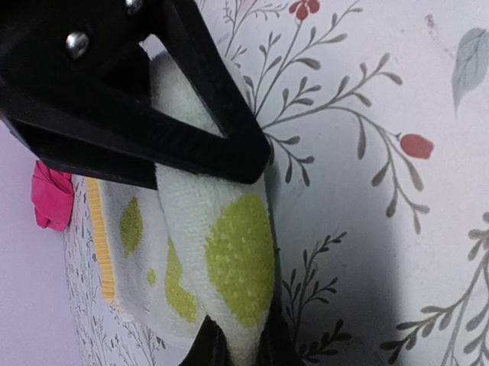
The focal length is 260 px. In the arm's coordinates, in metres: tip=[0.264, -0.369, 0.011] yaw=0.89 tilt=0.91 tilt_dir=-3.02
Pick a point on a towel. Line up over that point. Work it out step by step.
Towel: pixel (189, 243)
Spot straight below the gripper: (256, 305)
Error right in the picture ≈ 0.003 m
Error up in the picture ≈ 0.030 m
Picture right, in the arm's axes = (cos(yaw), sin(yaw)) = (cos(0.89), sin(0.89)) = (0.629, 0.777)
Picture up, in the arm's axes = (-sin(yaw), cos(yaw)) = (-0.777, 0.629)
Move = error right × picture right + error up × picture up = 0.003 × (0.629, 0.777) + 0.030 × (-0.777, 0.629) = (-0.021, 0.021) m
Target = tip + move = (0.264, -0.369) + (-0.021, 0.021) = (0.243, -0.348) m
Distance to move = √((-0.021)² + 0.021²) = 0.030 m
Lined up already (within 0.02 m)? 0.030 ≥ 0.02, so no
